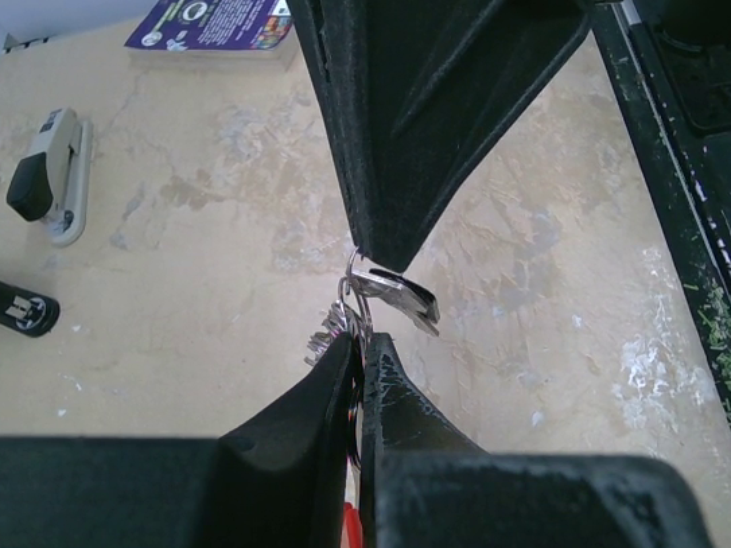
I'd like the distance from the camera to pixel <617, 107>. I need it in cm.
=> 40.8
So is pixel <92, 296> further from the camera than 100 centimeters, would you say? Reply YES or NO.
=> NO
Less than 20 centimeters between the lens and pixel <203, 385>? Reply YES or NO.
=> NO
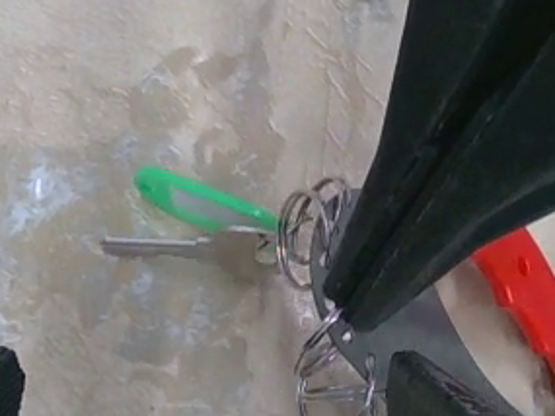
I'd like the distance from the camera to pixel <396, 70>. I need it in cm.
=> 11.9
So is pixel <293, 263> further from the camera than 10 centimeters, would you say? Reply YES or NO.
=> YES
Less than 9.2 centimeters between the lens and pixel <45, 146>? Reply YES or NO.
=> NO
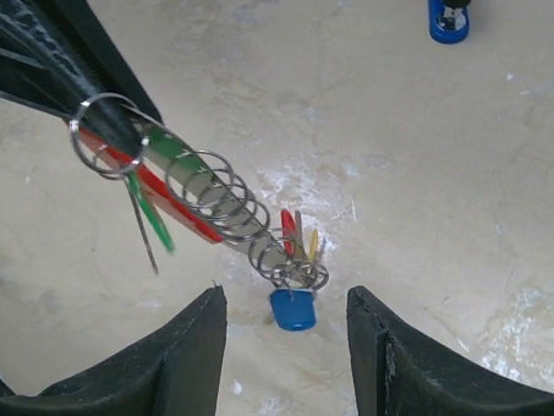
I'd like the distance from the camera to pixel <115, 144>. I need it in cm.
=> 15.3
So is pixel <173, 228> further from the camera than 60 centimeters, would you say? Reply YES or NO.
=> NO
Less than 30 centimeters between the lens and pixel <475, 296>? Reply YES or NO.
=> NO
